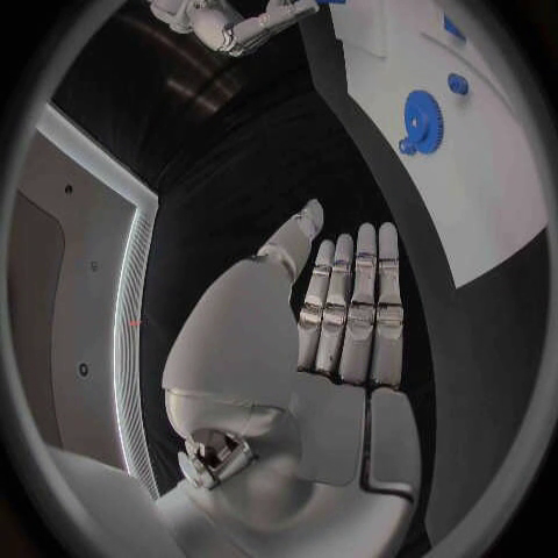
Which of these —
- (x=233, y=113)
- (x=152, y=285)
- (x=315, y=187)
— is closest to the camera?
(x=315, y=187)

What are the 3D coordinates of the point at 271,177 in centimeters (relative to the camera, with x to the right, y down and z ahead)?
(-5.2, -45.8, 81.2)

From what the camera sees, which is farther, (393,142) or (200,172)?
(200,172)

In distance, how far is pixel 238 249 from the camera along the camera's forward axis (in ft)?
2.691

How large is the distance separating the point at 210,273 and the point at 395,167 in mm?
916

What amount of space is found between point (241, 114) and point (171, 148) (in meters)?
0.670

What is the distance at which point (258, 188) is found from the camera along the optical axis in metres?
0.832

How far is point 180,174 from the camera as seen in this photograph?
1.257 meters

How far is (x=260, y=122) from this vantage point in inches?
36.44

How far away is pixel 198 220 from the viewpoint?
1006 millimetres

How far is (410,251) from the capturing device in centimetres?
24.6

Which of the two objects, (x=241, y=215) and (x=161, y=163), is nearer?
(x=241, y=215)

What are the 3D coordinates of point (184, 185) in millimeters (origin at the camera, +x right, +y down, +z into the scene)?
(-875, -685, 1183)

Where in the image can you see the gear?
[422,120]

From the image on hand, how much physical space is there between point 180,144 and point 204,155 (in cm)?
22.7

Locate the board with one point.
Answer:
(488, 198)

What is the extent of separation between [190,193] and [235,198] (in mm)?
555

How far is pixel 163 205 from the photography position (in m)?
1.311

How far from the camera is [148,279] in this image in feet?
4.034
